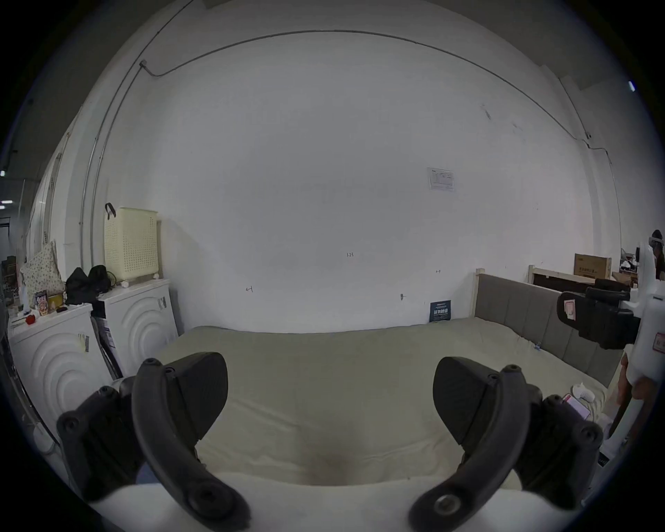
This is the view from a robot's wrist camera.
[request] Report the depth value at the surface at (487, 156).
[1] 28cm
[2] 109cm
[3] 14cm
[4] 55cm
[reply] [2] 109cm
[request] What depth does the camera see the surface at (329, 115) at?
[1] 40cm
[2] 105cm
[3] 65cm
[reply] [2] 105cm
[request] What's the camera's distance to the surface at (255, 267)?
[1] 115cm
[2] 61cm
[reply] [1] 115cm
